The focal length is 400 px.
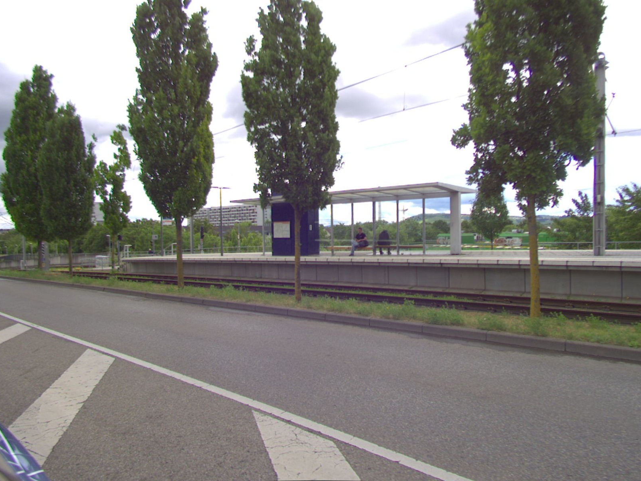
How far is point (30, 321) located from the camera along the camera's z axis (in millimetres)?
8716

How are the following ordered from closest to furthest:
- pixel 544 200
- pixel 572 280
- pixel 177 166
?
pixel 544 200, pixel 572 280, pixel 177 166

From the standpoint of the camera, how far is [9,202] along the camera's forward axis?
75.3 feet

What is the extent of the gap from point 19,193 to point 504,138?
93.5 ft

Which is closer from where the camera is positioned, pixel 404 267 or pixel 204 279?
pixel 404 267

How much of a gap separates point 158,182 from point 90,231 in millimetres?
10644

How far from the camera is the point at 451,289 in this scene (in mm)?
13711

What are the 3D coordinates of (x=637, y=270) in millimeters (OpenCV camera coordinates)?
(8010, 739, 10117)

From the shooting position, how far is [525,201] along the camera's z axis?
297 inches

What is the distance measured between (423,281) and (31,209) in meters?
22.7

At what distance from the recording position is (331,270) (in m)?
17.0

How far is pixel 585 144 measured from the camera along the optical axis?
246 inches

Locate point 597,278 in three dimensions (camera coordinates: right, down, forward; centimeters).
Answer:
(773, 104, 1115)

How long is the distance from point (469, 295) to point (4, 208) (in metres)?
26.4

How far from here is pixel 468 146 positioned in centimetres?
742

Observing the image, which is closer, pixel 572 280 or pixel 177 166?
pixel 572 280

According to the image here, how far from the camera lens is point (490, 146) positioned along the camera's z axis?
7.18 metres

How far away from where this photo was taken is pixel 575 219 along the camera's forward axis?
25.3m

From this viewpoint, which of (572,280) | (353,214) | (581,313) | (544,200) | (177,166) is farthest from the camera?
(353,214)

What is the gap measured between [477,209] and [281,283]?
15536mm

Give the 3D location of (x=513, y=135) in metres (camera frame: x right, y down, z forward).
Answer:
(3.02, -1.60, 6.27)

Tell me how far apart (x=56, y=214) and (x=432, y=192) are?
18252 millimetres

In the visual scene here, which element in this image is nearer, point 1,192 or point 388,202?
point 388,202
